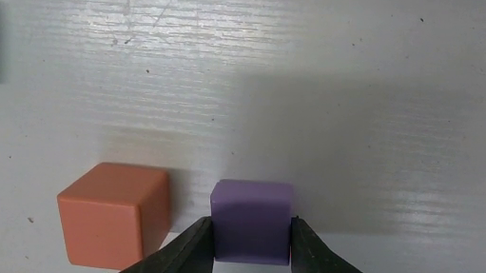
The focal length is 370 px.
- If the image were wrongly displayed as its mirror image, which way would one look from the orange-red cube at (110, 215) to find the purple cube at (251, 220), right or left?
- left
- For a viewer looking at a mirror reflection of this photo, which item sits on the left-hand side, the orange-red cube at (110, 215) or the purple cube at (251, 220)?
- the purple cube
